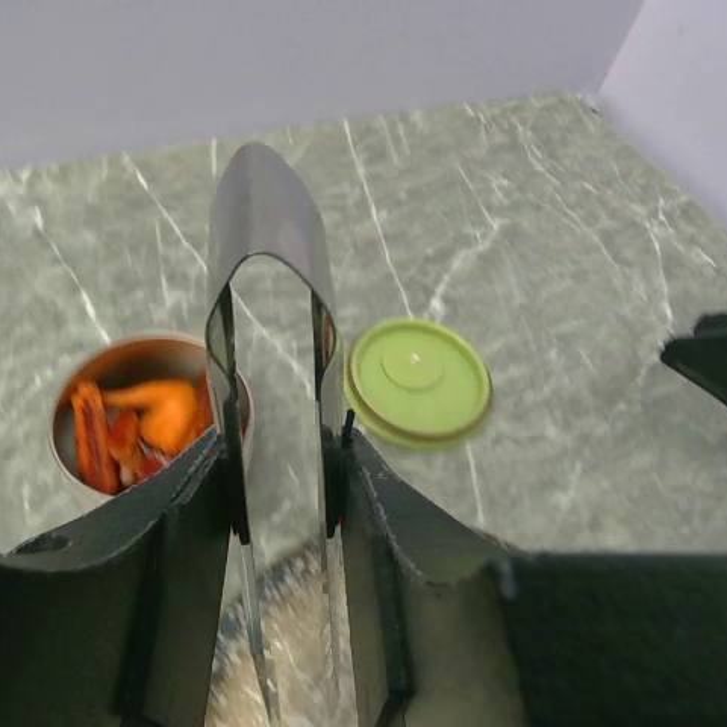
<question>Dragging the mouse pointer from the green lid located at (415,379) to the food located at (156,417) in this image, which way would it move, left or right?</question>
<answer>left</answer>
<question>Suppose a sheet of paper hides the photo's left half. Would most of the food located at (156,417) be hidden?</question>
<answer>yes</answer>
